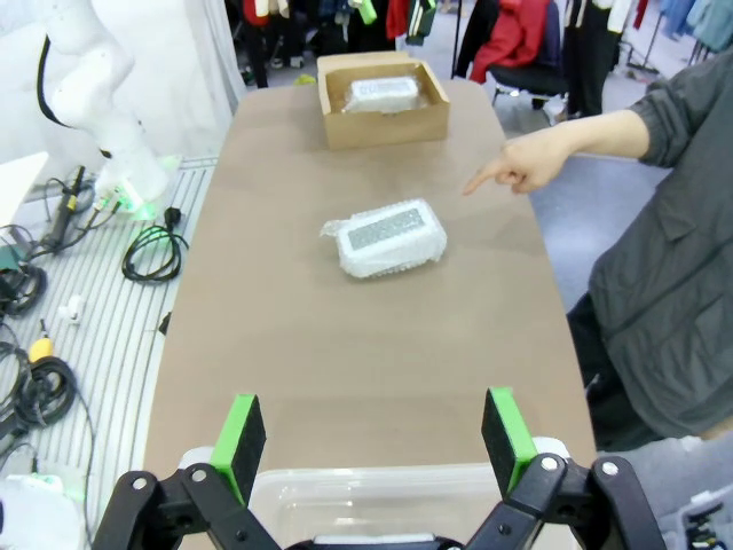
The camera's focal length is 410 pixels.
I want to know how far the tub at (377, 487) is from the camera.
39.1 centimeters
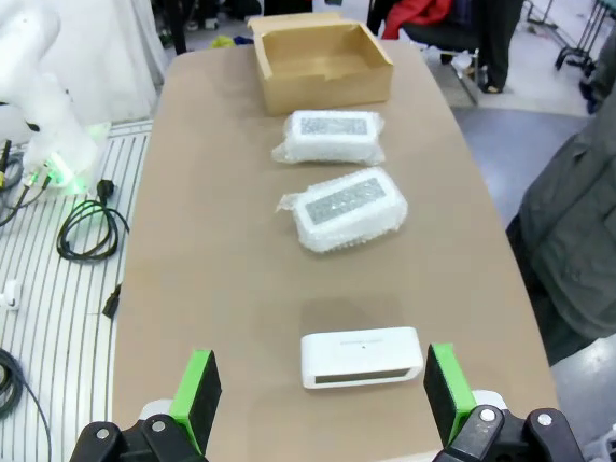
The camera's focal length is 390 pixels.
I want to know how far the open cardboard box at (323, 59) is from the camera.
83.5 centimeters
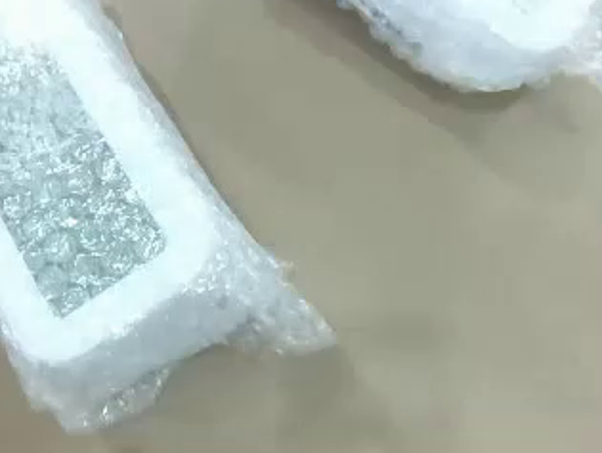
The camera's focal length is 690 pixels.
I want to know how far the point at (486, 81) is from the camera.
23.2 centimeters
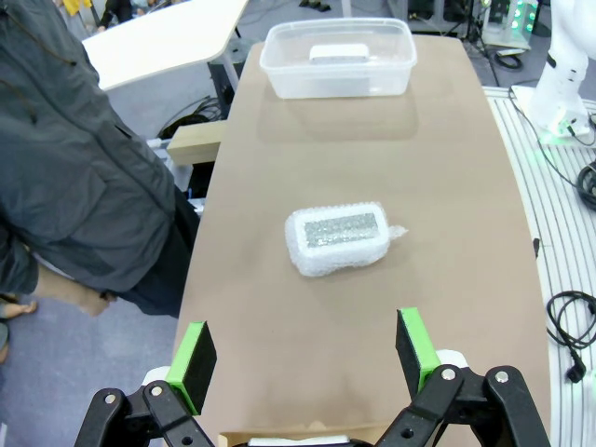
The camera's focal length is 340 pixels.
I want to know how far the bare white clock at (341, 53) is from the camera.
67.2 centimeters
